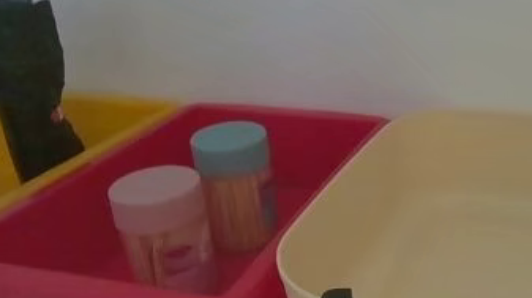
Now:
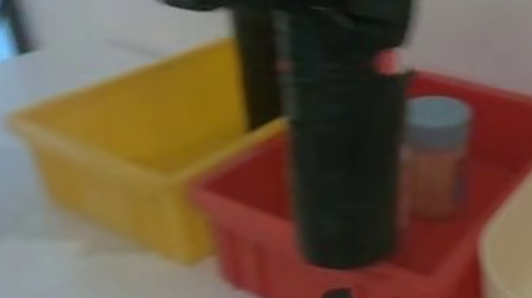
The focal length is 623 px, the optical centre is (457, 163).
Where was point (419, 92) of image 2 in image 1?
[211, 120]
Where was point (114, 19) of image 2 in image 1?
out of view
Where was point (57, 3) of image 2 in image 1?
out of view
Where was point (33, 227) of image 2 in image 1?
out of view
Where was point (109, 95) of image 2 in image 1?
out of view
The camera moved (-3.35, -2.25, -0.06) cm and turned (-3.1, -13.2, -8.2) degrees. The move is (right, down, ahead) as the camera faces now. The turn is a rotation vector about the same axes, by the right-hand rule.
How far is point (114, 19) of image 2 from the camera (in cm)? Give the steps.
Same point in image 1: out of view, so can't triangulate
Estimated depth: about 70.4 cm
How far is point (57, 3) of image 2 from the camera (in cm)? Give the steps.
Same point in image 1: out of view, so can't triangulate
Estimated depth: about 73.6 cm
